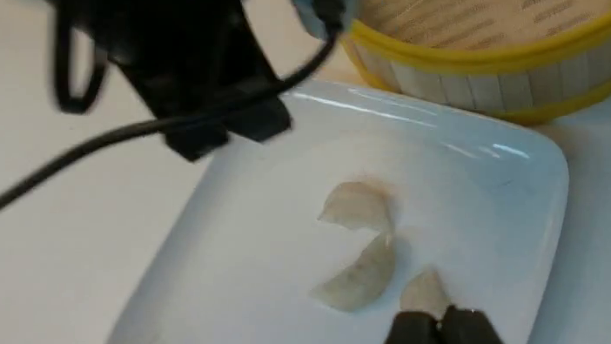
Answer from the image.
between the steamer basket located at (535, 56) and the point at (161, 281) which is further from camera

the point at (161, 281)

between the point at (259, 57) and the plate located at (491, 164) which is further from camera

the plate located at (491, 164)

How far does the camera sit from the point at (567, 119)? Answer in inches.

19.0 in

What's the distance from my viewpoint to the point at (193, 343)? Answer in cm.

49.5 cm

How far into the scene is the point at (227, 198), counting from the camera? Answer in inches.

21.2 in

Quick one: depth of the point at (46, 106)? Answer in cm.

64.3 cm

